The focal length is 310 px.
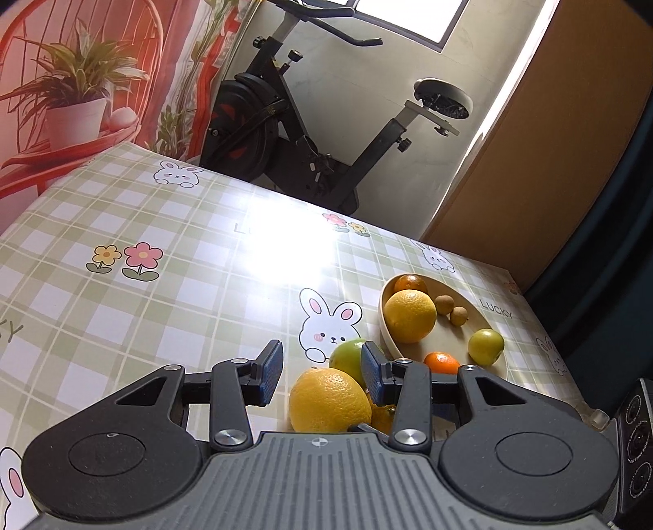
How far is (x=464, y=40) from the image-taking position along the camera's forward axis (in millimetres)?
848

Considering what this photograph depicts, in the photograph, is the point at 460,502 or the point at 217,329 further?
the point at 217,329

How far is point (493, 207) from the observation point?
61.4 cm

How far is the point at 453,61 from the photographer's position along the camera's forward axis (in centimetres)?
91.3

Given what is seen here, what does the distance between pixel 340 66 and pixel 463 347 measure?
1.25 m

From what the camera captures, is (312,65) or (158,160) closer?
(158,160)

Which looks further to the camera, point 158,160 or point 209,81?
point 209,81

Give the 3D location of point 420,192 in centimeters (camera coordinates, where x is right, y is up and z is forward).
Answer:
(47.0, 38.9, 133.7)

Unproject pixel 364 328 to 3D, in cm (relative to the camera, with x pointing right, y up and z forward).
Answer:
(4.7, -5.6, 31.8)

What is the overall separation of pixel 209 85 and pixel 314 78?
49.8 centimetres

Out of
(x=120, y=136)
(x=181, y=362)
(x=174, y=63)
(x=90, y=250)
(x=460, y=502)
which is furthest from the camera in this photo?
(x=174, y=63)

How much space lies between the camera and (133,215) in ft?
0.99

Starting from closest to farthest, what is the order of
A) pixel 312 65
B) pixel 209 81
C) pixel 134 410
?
pixel 134 410 < pixel 209 81 < pixel 312 65

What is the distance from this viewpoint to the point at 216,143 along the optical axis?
1.13 meters

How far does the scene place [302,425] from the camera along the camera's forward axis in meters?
0.18

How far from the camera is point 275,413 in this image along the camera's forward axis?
0.21 metres

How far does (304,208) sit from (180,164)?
220 millimetres

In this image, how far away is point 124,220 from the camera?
11.40 inches

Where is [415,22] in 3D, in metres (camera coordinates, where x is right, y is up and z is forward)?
(0.441, 1.167, 0.990)

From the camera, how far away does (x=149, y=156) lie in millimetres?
416

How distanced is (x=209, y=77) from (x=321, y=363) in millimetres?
1052

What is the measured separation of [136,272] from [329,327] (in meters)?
0.20
